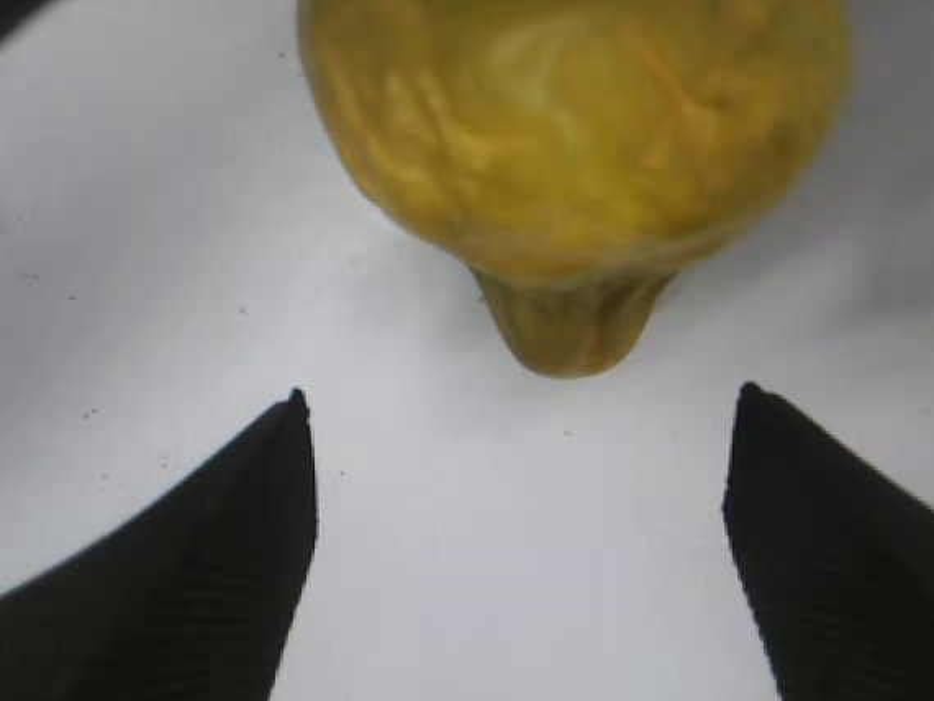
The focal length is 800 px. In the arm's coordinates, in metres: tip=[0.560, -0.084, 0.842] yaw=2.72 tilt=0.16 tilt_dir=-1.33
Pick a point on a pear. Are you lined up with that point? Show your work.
Pear: at (574, 133)
Spot straight below the gripper: (530, 386)
Error right in the picture ≈ 0.007 m
Error up in the picture ≈ 0.049 m
Picture right, in the arm's axes = (cos(yaw), sin(yaw)) = (cos(2.72), sin(2.72)) = (-0.912, 0.409)
Picture up, in the arm's axes = (-sin(yaw), cos(yaw)) = (-0.409, -0.912)
Move = error right × picture right + error up × picture up = 0.007 × (-0.912, 0.409) + 0.049 × (-0.409, -0.912) = (-0.026, -0.042) m
New position = tip + move = (0.560, -0.084) + (-0.026, -0.042) = (0.534, -0.126) m
Distance to move = √((-0.026)² + (-0.042)²) = 0.049 m
Lined up (within 0.02 m)? 0.049 ≥ 0.02, so no
